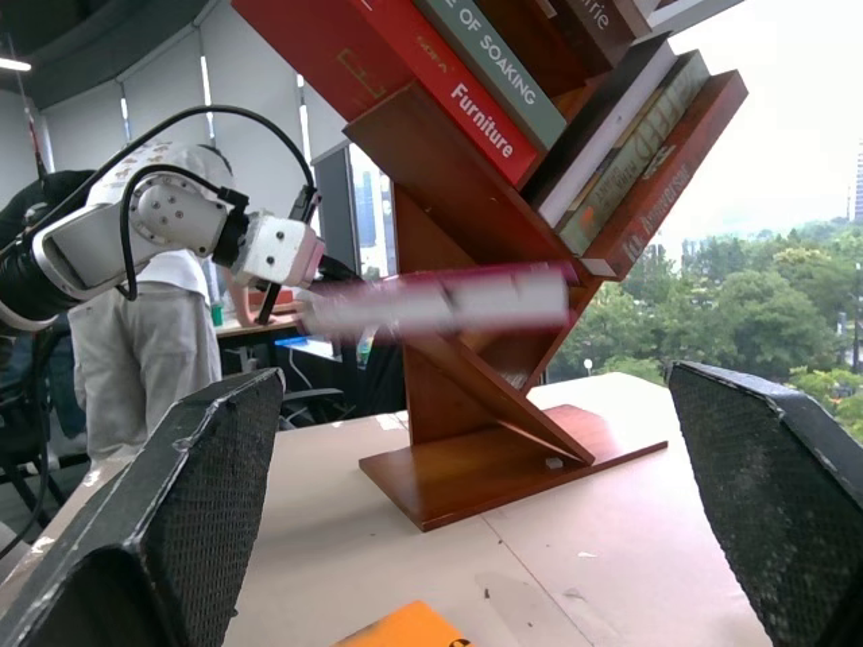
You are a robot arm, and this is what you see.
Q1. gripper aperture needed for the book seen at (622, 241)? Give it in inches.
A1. approx. 1.5 in

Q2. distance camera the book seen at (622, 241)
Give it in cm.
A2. approx. 47.1 cm

